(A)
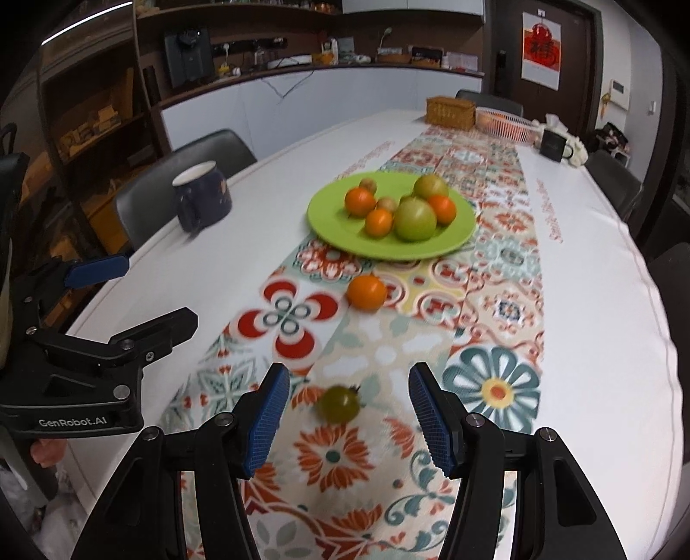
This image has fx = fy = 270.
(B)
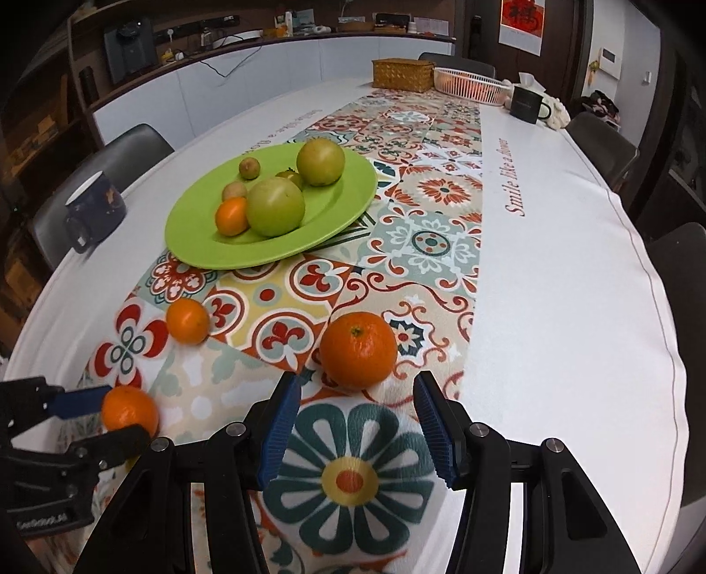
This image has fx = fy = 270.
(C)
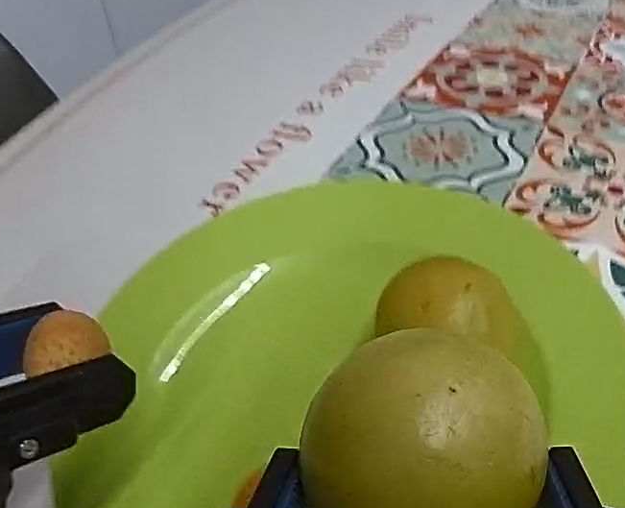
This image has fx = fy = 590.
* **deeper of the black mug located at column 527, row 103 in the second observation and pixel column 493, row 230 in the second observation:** The black mug located at column 527, row 103 in the second observation
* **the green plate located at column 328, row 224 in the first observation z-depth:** 0.311 m
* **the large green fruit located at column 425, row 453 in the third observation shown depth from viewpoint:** 0.087 m
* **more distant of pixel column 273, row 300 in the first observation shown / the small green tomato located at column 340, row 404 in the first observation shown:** Pixel column 273, row 300 in the first observation shown
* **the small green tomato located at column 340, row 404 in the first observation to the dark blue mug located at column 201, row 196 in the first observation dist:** 0.343 m
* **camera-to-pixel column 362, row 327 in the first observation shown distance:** 0.230 m
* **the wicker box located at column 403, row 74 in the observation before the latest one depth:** 0.556 m
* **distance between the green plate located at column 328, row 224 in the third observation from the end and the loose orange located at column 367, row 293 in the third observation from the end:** 0.127 m
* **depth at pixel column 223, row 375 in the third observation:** 0.230 m
